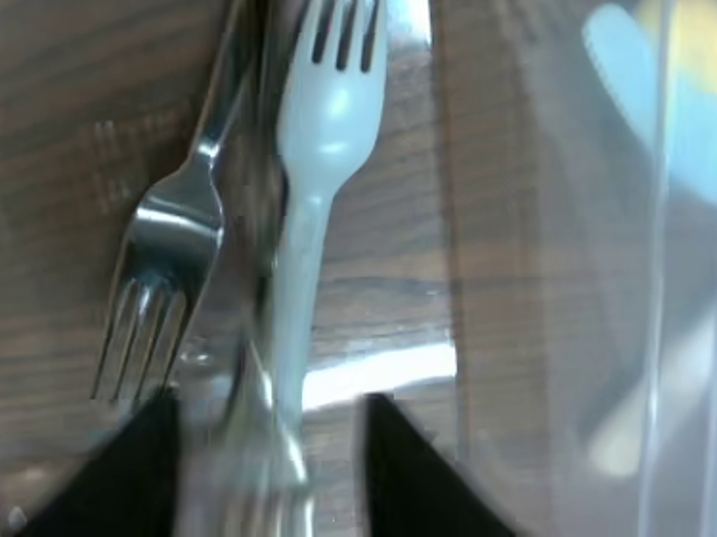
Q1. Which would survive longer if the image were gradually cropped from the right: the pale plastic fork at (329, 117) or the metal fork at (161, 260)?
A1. the metal fork

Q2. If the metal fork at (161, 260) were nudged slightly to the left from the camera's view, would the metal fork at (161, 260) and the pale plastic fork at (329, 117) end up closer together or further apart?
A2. further apart

